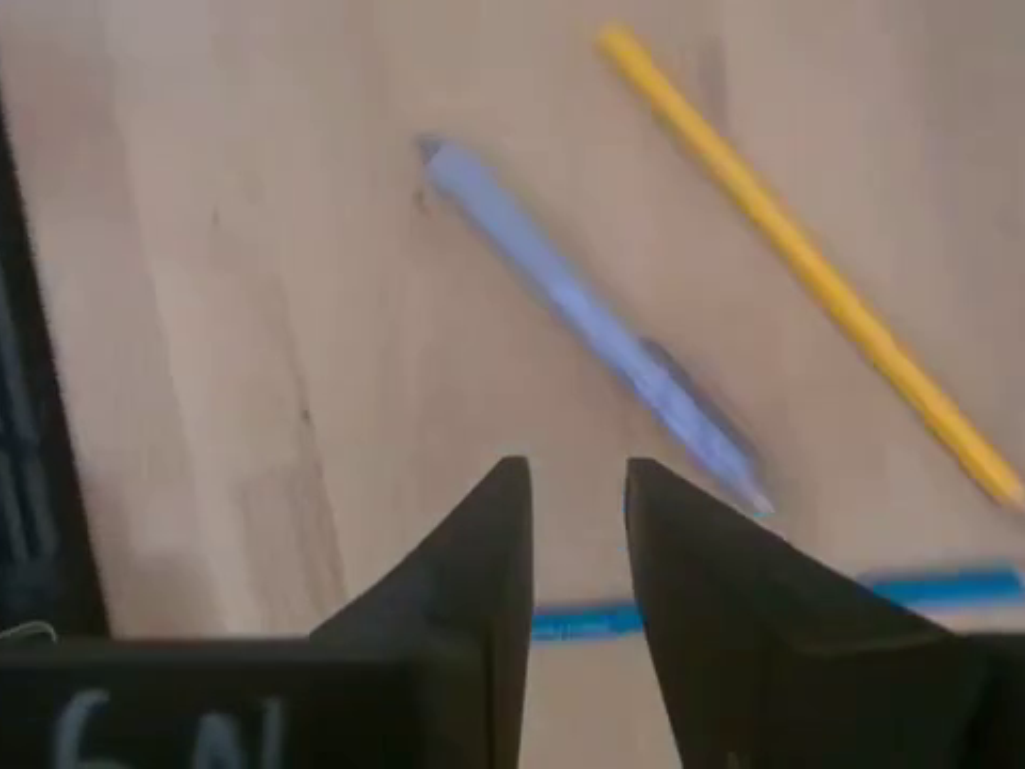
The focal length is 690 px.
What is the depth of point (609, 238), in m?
0.196
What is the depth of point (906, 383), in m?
0.178
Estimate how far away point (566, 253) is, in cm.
19.8
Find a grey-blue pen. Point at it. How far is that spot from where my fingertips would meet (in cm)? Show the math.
Where the fingertips would meet: pixel (582, 505), depth ≈ 10.9 cm
Grey-blue pen: pixel (639, 362), depth ≈ 19.2 cm
Ahead = object depth − fingertip depth = 19.2 − 10.9 = 8.3 cm
Right of the fingertips ≈ 2.4 cm
Down from the fingertips ≈ -2.6 cm
Distance = √(ahead² + right² + down²) = √(8.3² + 2.4² + (-2.6)²) = 9.0 cm
